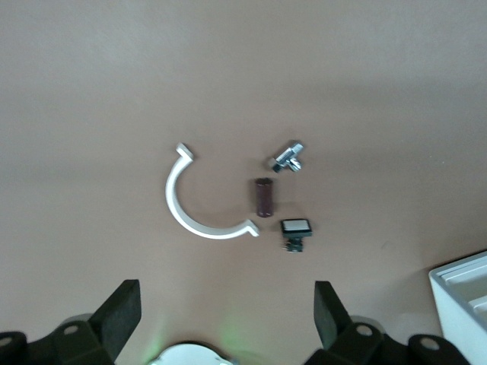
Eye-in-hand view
Quick one: lateral offset from the jaws to the white curved bracket near 215,233?
A. right: 4.3 cm
B. left: 4.3 cm
B. left: 4.3 cm

Advance the TCP 20 cm along its approach direction: would it remain short of the white curved bracket near 215,233?
A. No
B. Yes
B. Yes

